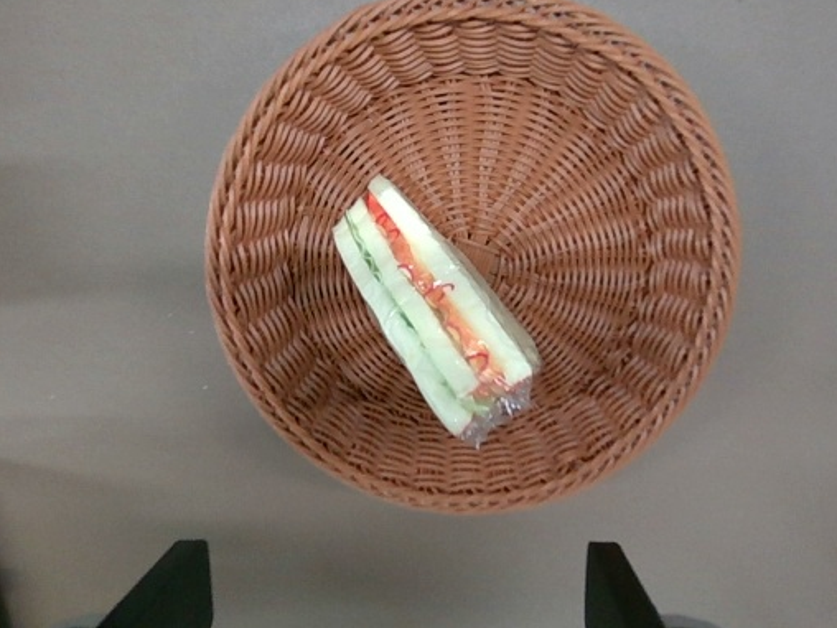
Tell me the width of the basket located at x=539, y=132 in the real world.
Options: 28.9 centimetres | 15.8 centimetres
28.9 centimetres
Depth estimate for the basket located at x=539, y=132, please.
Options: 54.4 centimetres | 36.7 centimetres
36.7 centimetres
